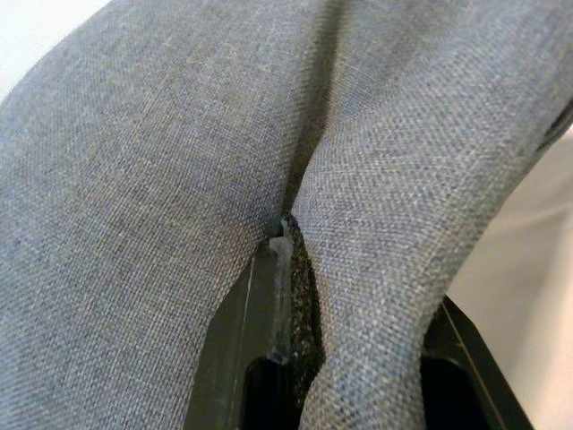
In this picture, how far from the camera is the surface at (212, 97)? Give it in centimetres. 9.9 cm
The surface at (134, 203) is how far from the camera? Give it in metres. 0.088 m
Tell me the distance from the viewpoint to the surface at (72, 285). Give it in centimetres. 8.2 cm
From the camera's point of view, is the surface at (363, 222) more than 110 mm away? no
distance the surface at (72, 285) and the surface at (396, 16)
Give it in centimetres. 10.7 cm
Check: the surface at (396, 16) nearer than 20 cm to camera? yes
